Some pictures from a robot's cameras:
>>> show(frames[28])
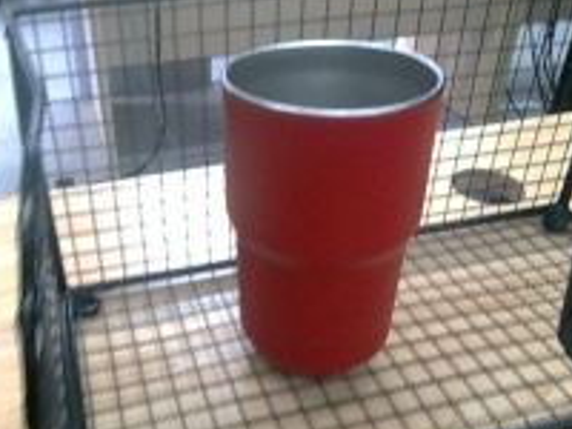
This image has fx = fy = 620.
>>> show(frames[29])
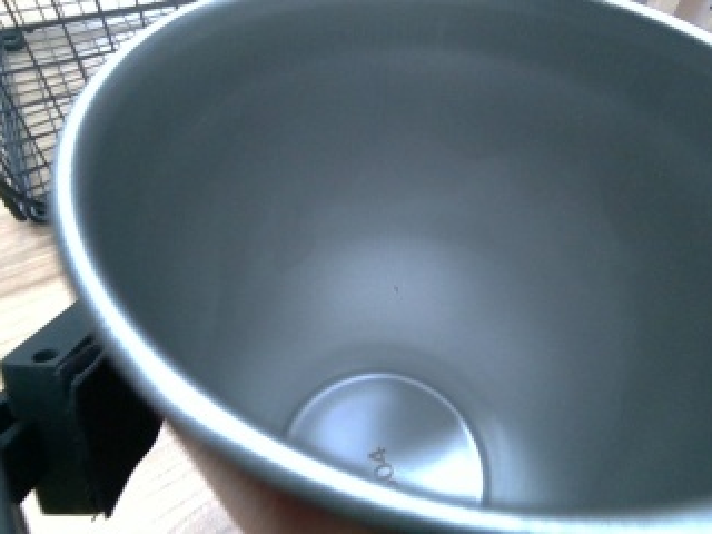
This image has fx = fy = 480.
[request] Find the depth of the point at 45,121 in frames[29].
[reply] about 26.7 centimetres
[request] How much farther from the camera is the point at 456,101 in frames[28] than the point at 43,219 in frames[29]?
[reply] 190.5 centimetres
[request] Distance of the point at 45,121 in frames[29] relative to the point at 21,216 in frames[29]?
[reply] about 8.7 centimetres
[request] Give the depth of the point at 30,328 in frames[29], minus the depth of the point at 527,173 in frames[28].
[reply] -29.0 centimetres
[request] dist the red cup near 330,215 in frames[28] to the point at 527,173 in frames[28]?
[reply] about 29.0 centimetres
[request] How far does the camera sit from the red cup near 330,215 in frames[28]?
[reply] about 23.1 centimetres
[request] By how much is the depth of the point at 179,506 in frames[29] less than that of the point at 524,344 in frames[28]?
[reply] 18.2 centimetres
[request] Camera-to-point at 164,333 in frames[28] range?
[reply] about 31.8 centimetres
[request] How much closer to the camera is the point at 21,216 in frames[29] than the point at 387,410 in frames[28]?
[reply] 8.0 centimetres
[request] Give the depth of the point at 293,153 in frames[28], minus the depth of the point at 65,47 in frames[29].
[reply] -9.6 centimetres
